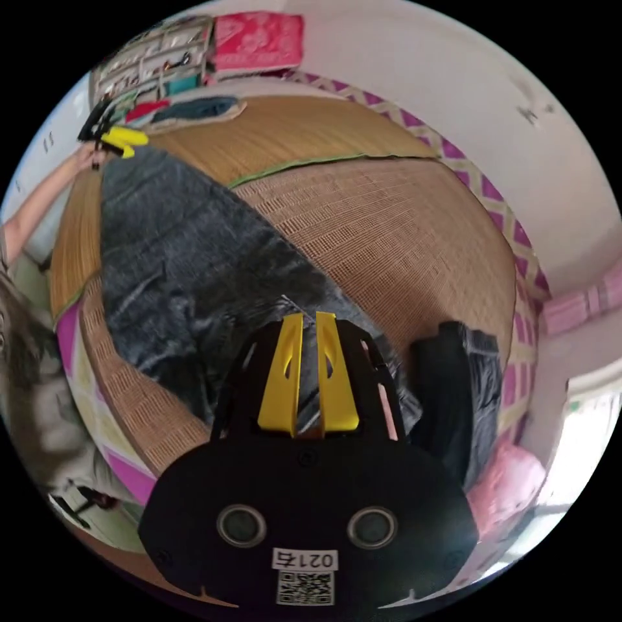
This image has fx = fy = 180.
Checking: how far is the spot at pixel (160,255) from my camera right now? That's 30.8 cm.
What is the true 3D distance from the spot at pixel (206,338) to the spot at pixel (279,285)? Close to 16.8 cm.
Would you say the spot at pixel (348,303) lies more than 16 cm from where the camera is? yep
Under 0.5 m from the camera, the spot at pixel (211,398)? yep
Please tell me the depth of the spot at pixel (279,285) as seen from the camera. Roughly 34.6 cm.
